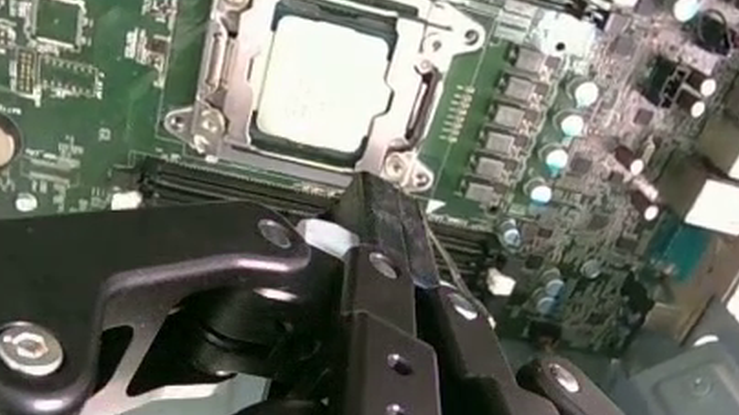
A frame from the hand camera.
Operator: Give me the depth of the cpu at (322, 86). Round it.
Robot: Somewhere near 10 in.
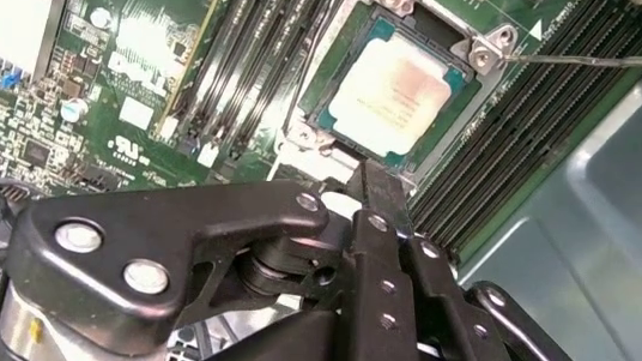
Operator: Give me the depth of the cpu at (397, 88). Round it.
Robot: Somewhere near 8 in.
